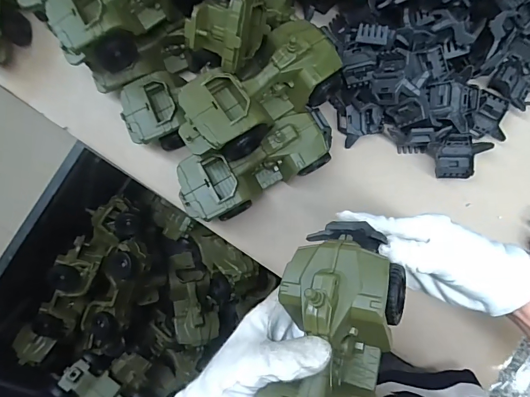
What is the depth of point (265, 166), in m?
0.43
